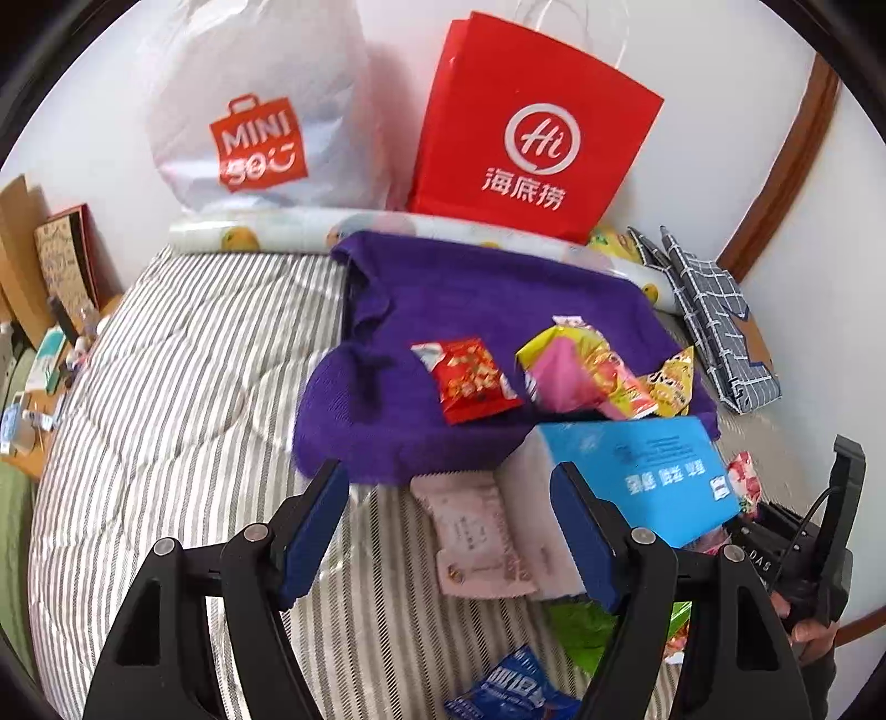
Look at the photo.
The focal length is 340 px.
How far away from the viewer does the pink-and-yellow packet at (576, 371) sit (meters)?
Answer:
Around 0.198 m.
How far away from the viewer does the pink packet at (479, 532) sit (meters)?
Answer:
Around 0.158 m.
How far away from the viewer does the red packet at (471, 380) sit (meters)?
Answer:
Around 0.214 m.
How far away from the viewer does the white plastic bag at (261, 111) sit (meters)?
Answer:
Around 0.190 m.
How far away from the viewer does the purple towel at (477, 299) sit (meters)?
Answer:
Around 0.310 m.
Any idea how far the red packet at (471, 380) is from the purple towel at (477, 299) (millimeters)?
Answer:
122 mm or so.
